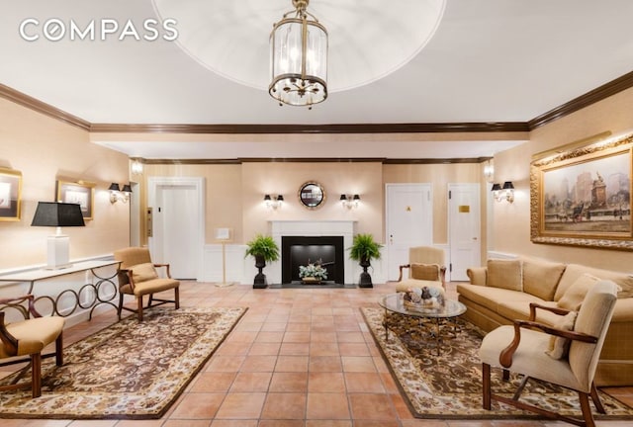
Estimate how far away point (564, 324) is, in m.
1.892
